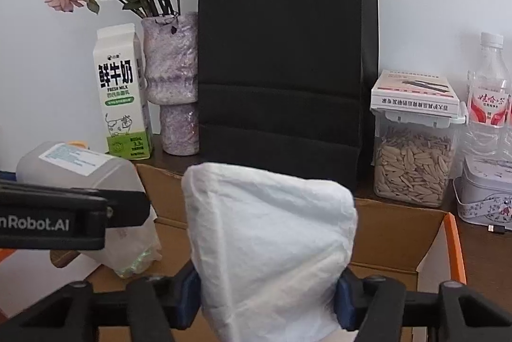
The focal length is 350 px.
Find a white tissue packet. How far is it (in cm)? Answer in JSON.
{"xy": [271, 239], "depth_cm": 10.7}
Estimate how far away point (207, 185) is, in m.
0.102
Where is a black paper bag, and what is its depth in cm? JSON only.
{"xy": [289, 17], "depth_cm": 42.2}
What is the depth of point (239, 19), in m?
0.457
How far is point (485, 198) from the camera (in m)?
0.359
